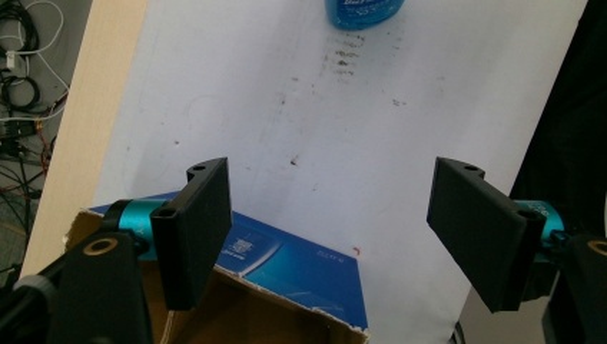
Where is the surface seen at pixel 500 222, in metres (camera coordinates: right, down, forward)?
(0.049, 0.013, 0.077)

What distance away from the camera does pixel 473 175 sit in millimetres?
93

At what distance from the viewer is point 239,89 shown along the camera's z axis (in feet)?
1.28

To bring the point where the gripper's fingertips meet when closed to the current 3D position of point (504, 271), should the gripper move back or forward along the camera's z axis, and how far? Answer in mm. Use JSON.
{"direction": "back", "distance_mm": 38}

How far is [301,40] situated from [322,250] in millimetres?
257

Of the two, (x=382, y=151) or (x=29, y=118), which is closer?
(x=382, y=151)

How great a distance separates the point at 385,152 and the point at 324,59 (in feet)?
0.45

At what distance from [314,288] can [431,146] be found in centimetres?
22.2

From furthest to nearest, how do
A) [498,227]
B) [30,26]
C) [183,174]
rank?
[30,26], [183,174], [498,227]

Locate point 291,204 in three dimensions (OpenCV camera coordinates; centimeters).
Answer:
(-1.6, 4.0, 39.4)

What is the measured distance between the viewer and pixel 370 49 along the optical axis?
1.225 ft

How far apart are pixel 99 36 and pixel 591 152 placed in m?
0.64

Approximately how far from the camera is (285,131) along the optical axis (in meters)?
0.39

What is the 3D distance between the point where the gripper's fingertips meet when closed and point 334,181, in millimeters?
275

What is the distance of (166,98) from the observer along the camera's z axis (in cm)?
40.2

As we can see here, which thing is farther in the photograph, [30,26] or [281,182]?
[30,26]

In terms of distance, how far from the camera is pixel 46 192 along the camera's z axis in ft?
1.46

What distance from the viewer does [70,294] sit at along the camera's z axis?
0.176ft

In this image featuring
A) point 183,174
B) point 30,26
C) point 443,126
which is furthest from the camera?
point 30,26

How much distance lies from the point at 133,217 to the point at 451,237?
95mm

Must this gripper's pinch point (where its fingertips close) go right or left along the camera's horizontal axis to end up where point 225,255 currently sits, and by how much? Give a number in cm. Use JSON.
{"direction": "left", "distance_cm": 7.7}

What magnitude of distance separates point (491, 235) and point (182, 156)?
387 millimetres

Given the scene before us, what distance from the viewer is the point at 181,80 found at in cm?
39.9

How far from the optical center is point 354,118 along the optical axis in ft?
1.25

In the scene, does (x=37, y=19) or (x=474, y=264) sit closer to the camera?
(x=474, y=264)

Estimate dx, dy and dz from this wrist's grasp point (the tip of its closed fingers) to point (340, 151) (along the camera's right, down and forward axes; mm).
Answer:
(35, -33, 270)

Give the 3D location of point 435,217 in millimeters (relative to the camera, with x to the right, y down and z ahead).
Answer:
(52, 18, 121)
